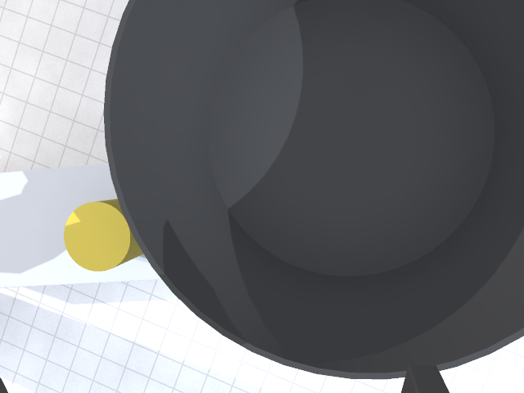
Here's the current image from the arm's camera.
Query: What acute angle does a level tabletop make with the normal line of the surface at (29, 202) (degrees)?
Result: 90 deg
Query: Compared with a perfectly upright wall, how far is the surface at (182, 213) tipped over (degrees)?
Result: 6 deg
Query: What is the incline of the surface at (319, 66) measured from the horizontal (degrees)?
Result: 0 deg
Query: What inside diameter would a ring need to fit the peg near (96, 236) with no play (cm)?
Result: 3 centimetres
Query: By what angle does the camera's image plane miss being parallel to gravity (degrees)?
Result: 82 deg
